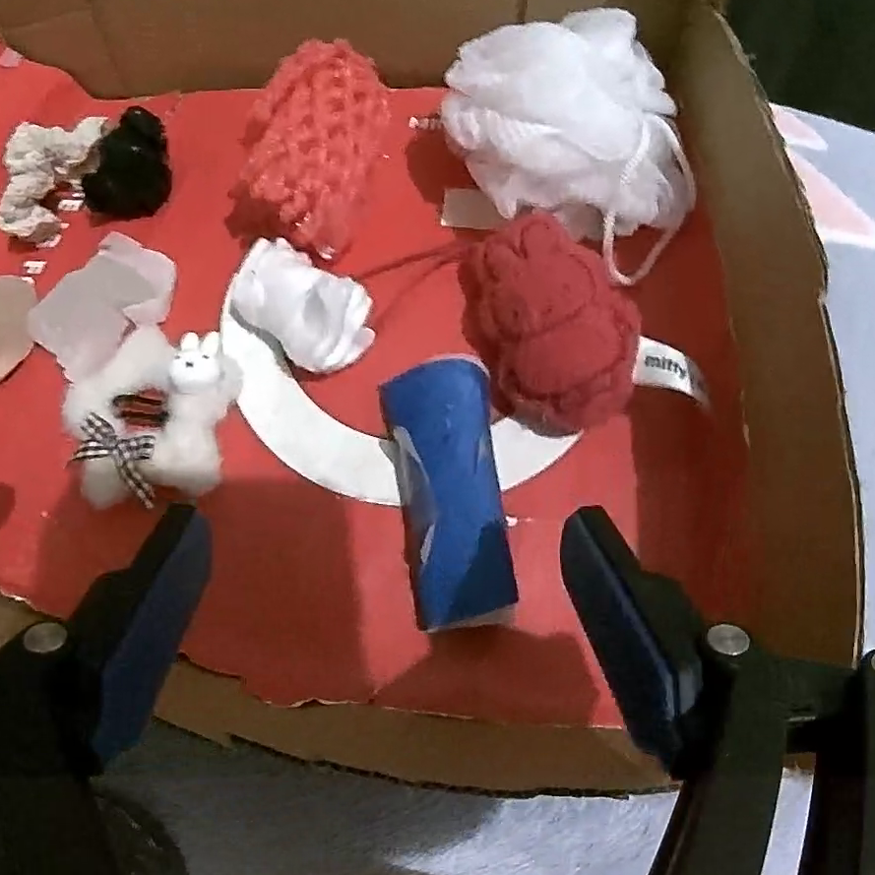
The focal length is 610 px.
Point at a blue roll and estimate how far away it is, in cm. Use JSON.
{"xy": [457, 498], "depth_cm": 15.4}
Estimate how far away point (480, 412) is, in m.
0.166
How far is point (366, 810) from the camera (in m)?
0.129
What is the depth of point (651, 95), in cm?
18.3
